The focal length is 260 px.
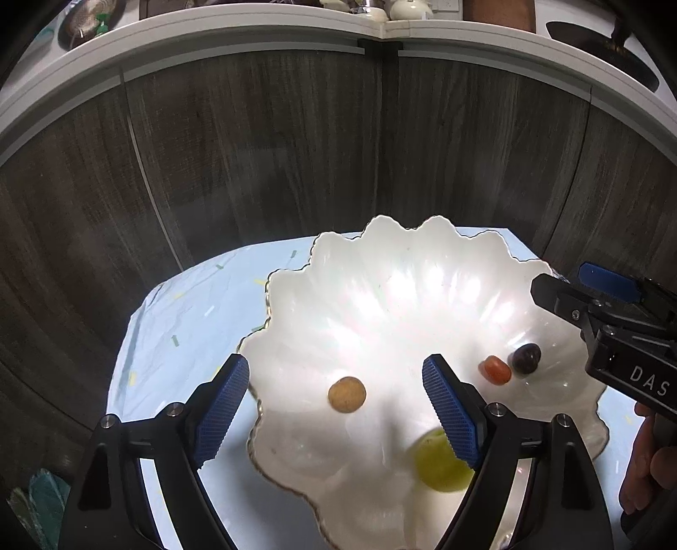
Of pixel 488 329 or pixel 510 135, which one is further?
pixel 510 135

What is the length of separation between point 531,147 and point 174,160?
502mm

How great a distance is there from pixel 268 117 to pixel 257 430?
37.5cm

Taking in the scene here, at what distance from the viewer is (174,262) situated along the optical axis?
327 mm

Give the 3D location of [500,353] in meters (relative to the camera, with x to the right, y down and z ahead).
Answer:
(0.155, 0.062, 0.203)

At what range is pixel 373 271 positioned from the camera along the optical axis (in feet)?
0.79

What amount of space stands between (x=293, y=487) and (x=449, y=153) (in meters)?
0.50

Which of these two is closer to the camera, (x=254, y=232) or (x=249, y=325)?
(x=249, y=325)

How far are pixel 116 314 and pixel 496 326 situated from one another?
1.613ft

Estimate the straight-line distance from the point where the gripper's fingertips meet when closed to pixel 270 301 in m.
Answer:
0.07

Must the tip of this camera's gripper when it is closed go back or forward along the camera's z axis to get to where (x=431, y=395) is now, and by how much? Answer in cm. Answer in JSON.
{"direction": "back", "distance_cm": 3.1}

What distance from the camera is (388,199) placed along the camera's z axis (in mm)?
557

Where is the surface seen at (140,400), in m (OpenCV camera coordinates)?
(-0.178, 0.103, 0.170)

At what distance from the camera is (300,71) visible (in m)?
0.29

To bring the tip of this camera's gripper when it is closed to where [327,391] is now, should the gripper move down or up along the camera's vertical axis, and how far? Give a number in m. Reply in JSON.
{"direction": "down", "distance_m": 0.043}

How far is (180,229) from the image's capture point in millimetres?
311

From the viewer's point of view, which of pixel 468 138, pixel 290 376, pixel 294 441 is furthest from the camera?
pixel 468 138

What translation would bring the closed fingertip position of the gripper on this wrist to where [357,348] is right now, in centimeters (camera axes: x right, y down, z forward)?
(1.9, 1.7, 8.6)

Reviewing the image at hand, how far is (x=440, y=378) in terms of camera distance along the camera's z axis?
0.302 ft

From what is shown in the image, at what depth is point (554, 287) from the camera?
10.2 cm

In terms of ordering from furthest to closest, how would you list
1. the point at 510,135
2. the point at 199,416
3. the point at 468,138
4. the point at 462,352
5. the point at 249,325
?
the point at 468,138
the point at 510,135
the point at 249,325
the point at 462,352
the point at 199,416

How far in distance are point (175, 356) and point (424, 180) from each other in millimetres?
498

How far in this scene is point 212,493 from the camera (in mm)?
127

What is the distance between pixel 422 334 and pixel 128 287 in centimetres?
38.3

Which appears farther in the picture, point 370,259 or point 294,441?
point 370,259

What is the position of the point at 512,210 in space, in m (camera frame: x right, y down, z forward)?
(0.299, -0.129, 0.351)

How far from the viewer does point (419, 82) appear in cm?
33.8
